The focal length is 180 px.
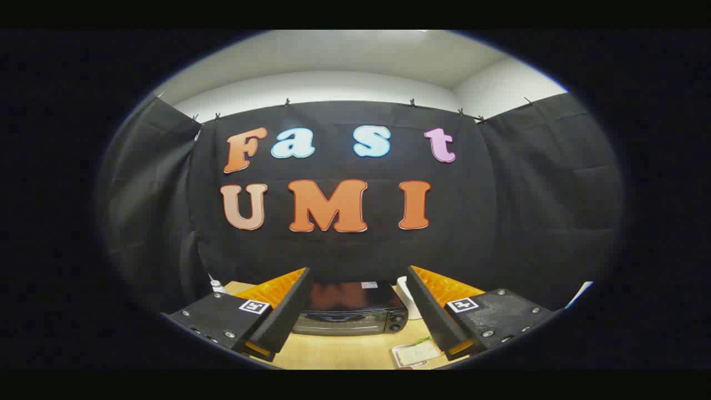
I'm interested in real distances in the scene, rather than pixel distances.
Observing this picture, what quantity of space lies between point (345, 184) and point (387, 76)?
4.617 feet

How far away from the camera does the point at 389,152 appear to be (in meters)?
0.868

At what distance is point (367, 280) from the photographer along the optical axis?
0.841 meters

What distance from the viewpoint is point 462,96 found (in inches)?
49.55

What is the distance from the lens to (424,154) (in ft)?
2.912

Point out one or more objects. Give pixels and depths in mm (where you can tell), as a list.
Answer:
- wooden table (333,353)
- white container (406,294)
- small white plate (415,353)
- black toaster oven (350,311): 394 mm
- small white bottle (216,285): 426 mm

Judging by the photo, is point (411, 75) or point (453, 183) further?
point (411, 75)

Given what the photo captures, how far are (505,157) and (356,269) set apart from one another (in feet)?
3.858

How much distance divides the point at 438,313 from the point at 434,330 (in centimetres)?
1.6

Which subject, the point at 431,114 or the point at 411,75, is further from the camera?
the point at 411,75

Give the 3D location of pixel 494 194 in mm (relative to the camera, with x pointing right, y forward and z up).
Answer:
(853, 925, 92)

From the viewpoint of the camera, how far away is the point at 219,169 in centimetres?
78.4

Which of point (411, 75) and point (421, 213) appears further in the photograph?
point (411, 75)

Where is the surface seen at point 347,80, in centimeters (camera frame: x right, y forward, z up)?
(-10.9, 122.4, 127.8)

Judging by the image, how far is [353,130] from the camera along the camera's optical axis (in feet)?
2.804

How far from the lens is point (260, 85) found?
110.7 cm

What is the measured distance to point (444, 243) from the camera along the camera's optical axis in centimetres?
88.5

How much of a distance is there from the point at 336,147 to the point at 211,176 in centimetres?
74.8
